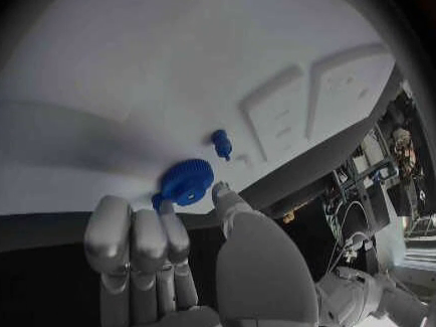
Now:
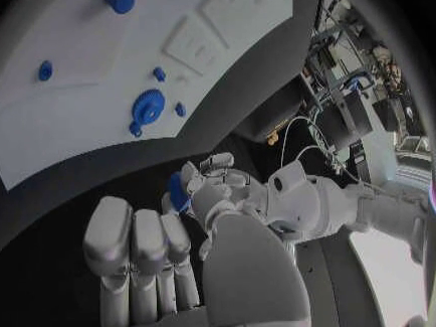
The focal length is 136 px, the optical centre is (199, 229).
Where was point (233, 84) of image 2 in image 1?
[283, 173]
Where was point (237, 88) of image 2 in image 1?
[284, 177]
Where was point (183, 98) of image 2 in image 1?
[232, 180]
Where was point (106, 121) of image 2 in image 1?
[120, 183]
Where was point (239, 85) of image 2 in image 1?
[288, 174]
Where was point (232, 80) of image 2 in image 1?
[284, 170]
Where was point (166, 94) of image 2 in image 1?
[216, 172]
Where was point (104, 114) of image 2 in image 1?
[118, 173]
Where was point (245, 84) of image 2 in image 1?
[293, 174]
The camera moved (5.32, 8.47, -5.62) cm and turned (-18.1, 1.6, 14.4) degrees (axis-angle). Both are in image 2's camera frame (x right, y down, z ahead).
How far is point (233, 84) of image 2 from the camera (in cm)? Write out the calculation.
Same point in image 1: (283, 173)
Lens distortion: too large to triangulate
Estimated depth ≈ 26.9 cm
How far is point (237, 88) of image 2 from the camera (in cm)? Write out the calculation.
Same point in image 1: (284, 177)
Lens distortion: too large to triangulate
Estimated depth ≈ 29.5 cm
